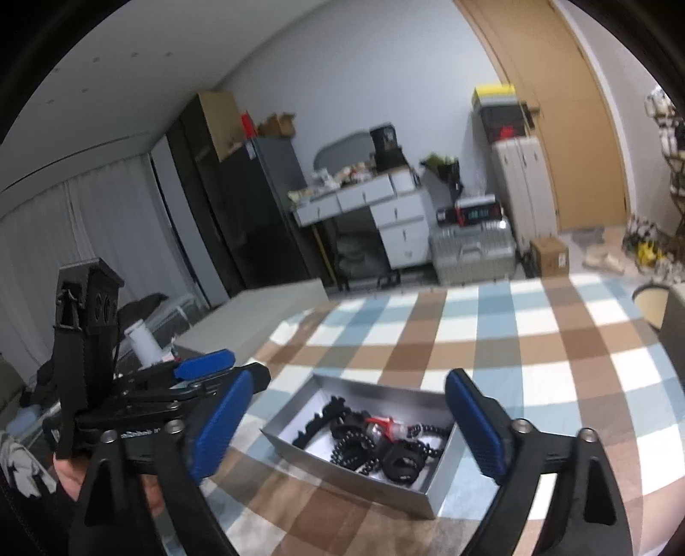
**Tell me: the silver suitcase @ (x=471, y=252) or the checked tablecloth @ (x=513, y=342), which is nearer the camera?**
checked tablecloth

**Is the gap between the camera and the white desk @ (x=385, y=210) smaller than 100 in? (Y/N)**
Y

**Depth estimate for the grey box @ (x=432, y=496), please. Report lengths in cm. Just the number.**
13.7

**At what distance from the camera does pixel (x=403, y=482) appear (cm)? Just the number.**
18.7

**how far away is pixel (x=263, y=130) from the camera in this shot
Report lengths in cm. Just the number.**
197.1

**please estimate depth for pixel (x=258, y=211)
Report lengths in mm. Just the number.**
2031

